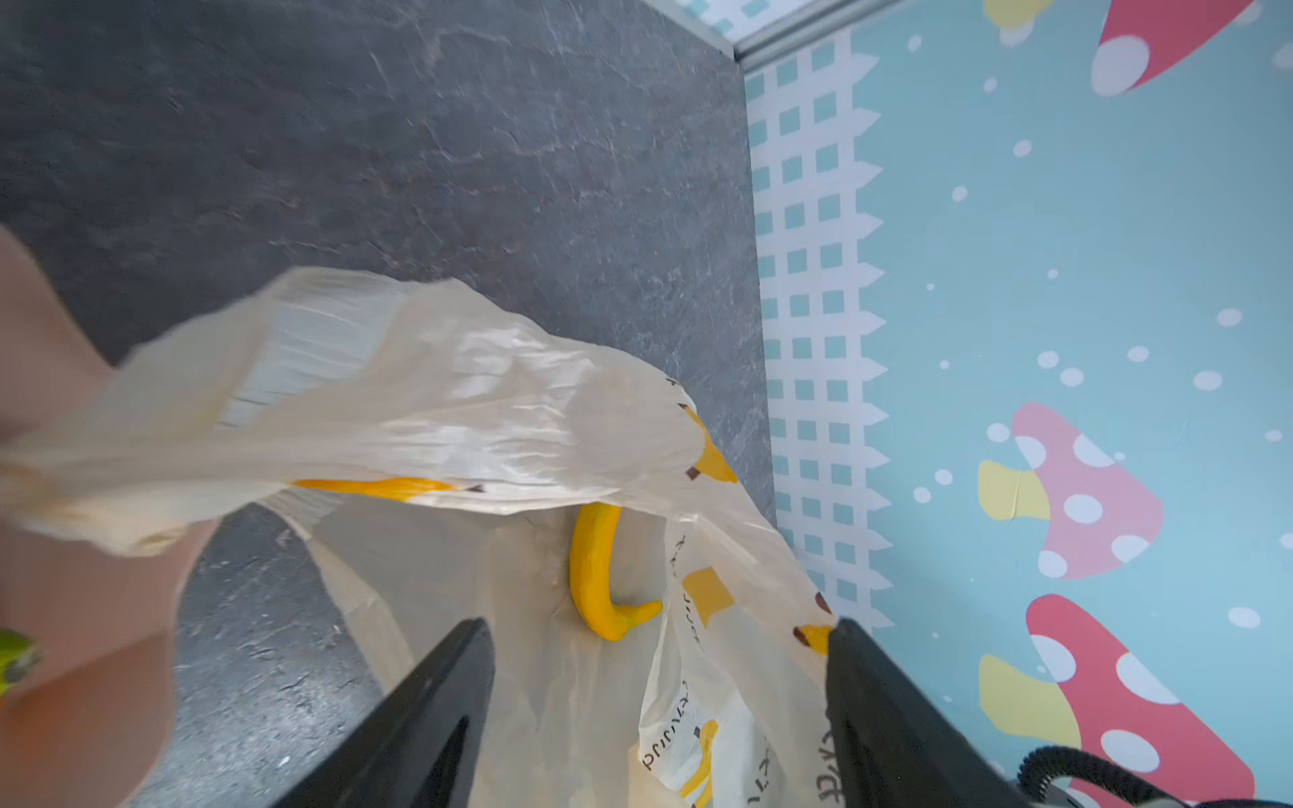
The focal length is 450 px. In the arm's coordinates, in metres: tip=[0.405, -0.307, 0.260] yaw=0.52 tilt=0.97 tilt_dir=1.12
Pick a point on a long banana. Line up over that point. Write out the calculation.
Long banana: at (608, 618)
Where the gripper would land: (305, 497)
Offset right in the picture: about 0.209 m
Offset up in the picture: about -0.126 m
Picture right, in the arm's axes = (cos(yaw), sin(yaw)) = (cos(0.52), sin(0.52)) = (0.868, 0.497)
Picture up, in the arm's axes = (-sin(yaw), cos(yaw)) = (-0.497, 0.868)
Move = offset right * picture right + offset up * picture up = 0.209 * (0.868, 0.497) + (-0.126) * (-0.497, 0.868) = (0.244, -0.005) m
Goal = tip + move = (0.405, -0.307) + (0.244, -0.005) = (0.649, -0.312) m
Length of the move = sqrt(0.244^2 + (-0.005)^2) = 0.244 m
Lined up already (within 0.02 m)? 0.244 >= 0.02, so no
